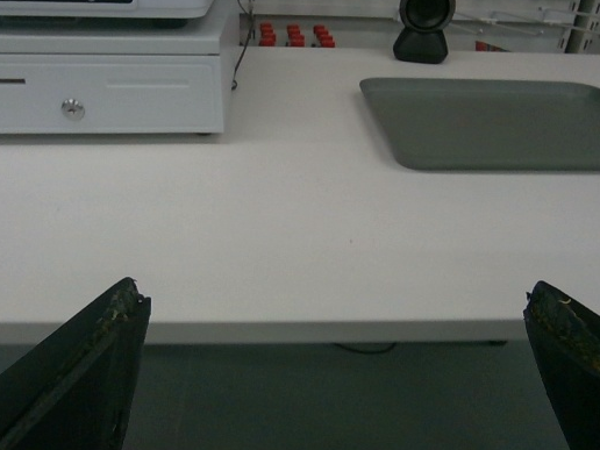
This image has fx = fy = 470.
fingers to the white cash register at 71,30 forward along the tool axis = 384 millimetres
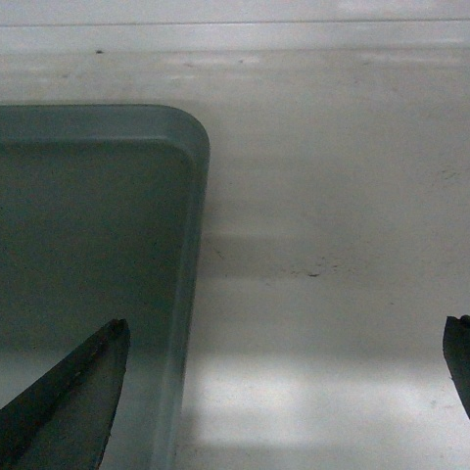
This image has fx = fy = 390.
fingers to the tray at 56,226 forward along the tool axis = 77 millimetres
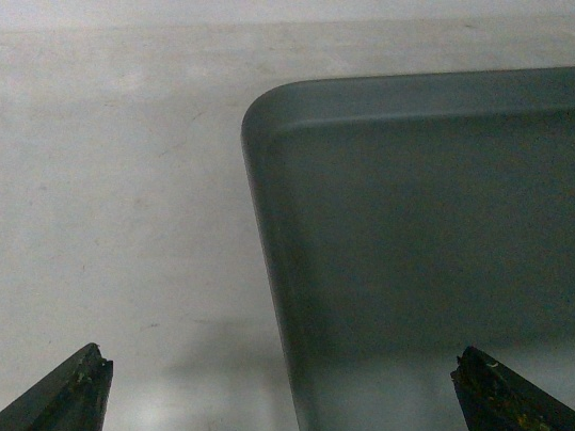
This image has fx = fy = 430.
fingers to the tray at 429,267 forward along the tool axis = 50 millimetres
